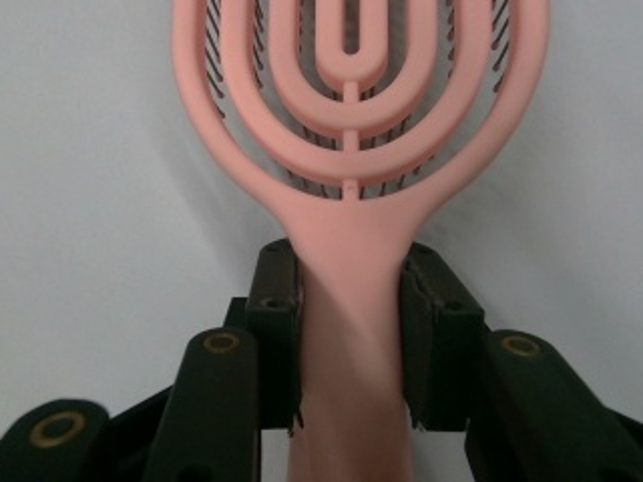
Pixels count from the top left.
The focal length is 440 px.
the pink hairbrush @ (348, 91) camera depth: 7.5 cm
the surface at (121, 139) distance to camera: 12.2 cm
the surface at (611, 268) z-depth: 11.8 cm
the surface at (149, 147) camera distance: 12.2 cm
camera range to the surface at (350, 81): 7.5 cm
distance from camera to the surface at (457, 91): 7.3 cm
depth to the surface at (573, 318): 11.7 cm
